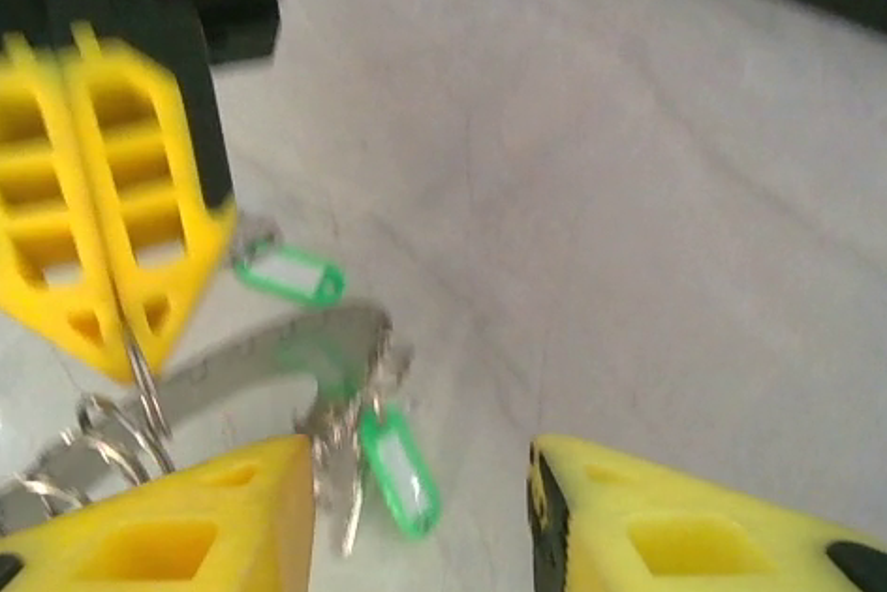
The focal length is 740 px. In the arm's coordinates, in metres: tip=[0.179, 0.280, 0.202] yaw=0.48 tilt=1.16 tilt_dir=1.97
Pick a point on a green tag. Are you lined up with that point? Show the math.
Green tag: pixel (403, 472)
Spot straight below the gripper: below the image
Error right in the image ≈ 0.025 m
Error up in the image ≈ 0.060 m
Image right, in the arm's axes = (cos(yaw), sin(yaw)) = (cos(0.48), sin(0.48)) = (0.887, 0.462)
Image up, in the arm's axes = (-sin(yaw), cos(yaw)) = (-0.462, 0.887)
Move = error right × image right + error up × image up = 0.025 × (0.887, 0.462) + 0.060 × (-0.462, 0.887) = (-0.006, 0.065) m
New position = tip + move = (0.179, 0.280) + (-0.006, 0.065) = (0.173, 0.345) m
Length of the move = √((-0.006)² + 0.065²) = 0.065 m
Lined up (within 0.02 m)? 0.065 ≥ 0.02, so no
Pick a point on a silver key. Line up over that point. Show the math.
Silver key: pixel (346, 485)
Spot straight below the gripper: below the image
Error right in the image ≈ 0.005 m
Error up in the image ≈ 0.058 m
Image right, in the arm's axes = (cos(yaw), sin(yaw)) = (cos(0.48), sin(0.48)) = (0.887, 0.462)
Image up, in the arm's axes = (-sin(yaw), cos(yaw)) = (-0.462, 0.887)
Move = error right × image right + error up × image up = 0.005 × (0.887, 0.462) + 0.058 × (-0.462, 0.887) = (-0.022, 0.054) m
New position = tip + move = (0.179, 0.280) + (-0.022, 0.054) = (0.157, 0.334) m
Length of the move = √((-0.022)² + 0.054²) = 0.058 m
Lined up before moving (within 0.02 m)? 0.058 ≥ 0.02, so no
